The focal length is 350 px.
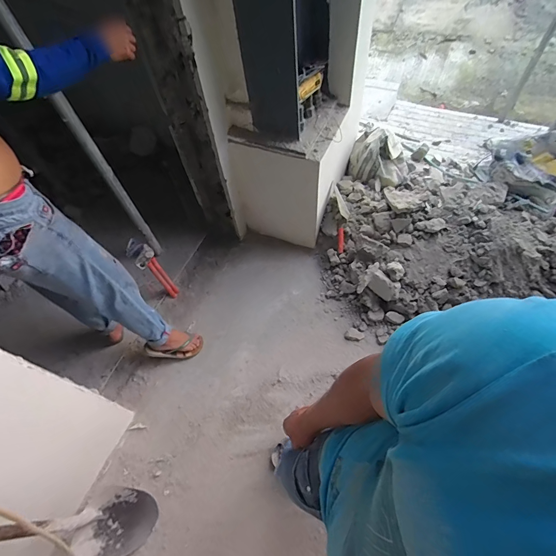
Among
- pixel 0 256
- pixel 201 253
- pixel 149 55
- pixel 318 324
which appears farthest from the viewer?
pixel 201 253

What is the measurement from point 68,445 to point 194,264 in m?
0.94

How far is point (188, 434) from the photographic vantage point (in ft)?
4.62

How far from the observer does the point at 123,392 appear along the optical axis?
150.5 centimetres

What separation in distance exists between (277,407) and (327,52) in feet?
4.63

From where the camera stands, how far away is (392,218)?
1551mm

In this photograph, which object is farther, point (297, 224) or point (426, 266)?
point (297, 224)

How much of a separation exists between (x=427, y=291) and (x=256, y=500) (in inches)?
41.30

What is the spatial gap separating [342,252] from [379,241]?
189mm

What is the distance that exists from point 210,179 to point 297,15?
30.37 inches

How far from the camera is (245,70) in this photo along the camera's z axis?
1172mm

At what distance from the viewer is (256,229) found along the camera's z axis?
184.6 cm

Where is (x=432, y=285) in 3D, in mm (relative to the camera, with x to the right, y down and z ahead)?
(650, 32, 1459)

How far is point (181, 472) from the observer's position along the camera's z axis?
133.5 cm

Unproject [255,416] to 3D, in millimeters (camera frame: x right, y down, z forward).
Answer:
(-95, 570, 1428)

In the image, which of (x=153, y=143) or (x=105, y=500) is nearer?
(x=105, y=500)

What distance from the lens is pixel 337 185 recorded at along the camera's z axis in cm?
168.0

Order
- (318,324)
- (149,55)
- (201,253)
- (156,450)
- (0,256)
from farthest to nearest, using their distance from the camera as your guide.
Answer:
1. (201,253)
2. (318,324)
3. (156,450)
4. (149,55)
5. (0,256)

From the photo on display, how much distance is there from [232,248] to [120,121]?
3.064 feet

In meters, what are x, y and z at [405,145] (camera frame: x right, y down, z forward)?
(0.787, -0.813, 2.131)

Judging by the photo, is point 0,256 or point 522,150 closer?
point 0,256

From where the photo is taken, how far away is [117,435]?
4.532ft

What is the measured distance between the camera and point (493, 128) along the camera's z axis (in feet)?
7.22
